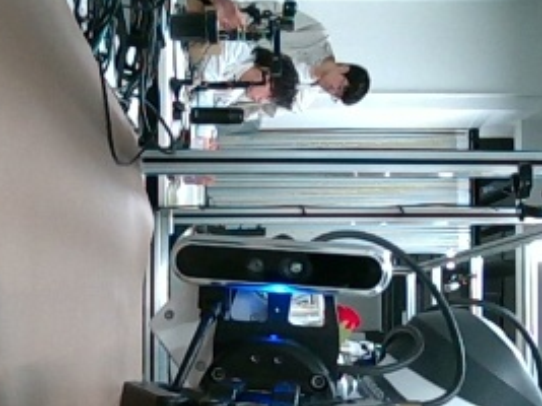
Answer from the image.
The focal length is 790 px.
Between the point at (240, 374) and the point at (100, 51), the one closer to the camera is the point at (240, 374).
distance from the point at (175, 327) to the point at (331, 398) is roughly 5.0 in
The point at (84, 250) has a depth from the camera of 33.9 in.
